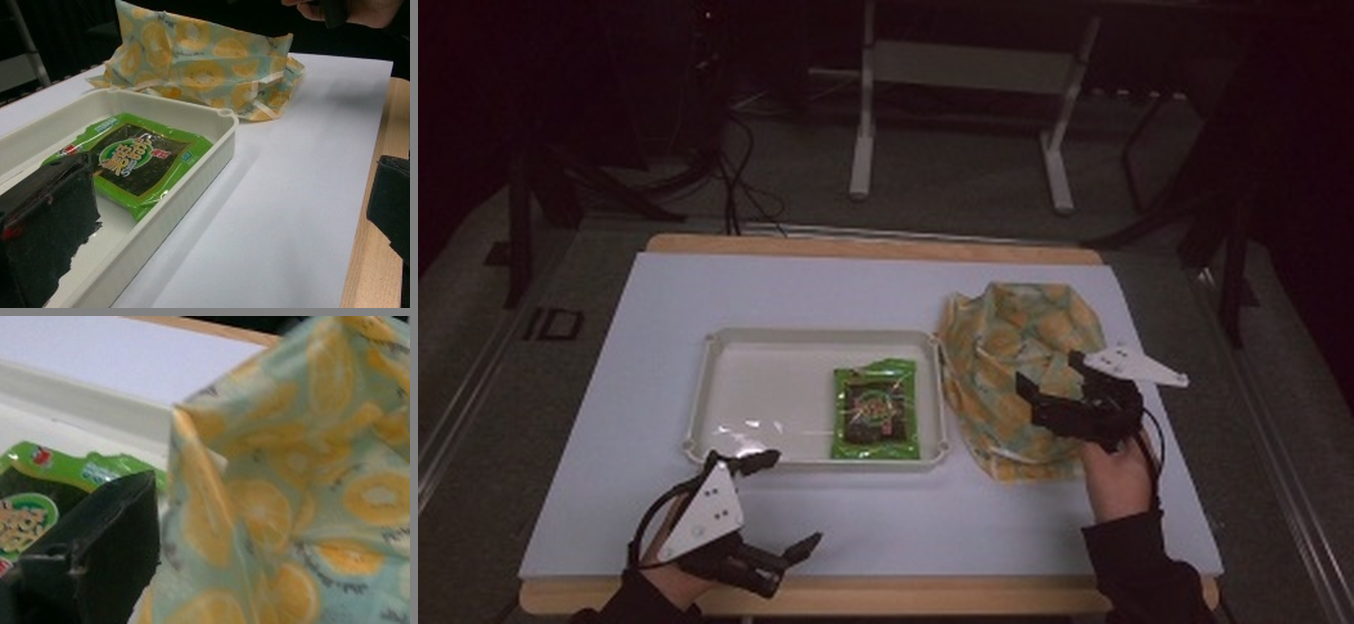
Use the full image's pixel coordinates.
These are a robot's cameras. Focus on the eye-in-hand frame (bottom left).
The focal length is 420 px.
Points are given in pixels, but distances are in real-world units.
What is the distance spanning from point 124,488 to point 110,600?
0.079 feet

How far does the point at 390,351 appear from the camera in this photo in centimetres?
19.5

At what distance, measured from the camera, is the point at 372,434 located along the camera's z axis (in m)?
0.235

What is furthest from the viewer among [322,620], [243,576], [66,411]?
[66,411]

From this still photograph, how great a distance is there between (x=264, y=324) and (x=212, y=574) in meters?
1.727

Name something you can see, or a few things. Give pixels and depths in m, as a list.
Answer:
- fabric (331, 536): 0.229 m

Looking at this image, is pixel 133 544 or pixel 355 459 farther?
pixel 355 459

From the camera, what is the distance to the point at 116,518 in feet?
0.259

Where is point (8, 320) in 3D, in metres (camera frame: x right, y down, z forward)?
(-0.235, -0.182, 0.559)

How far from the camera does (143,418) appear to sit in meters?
0.330

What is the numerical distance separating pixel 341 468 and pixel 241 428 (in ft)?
0.304

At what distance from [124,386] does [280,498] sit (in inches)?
9.32

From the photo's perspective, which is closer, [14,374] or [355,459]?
[355,459]

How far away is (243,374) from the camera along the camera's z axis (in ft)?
0.565

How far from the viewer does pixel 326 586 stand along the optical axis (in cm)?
21.4

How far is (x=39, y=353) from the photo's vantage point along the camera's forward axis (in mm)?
484

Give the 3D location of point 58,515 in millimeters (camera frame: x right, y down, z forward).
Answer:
(-87, 28, 270)

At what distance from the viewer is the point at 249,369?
6.88 inches
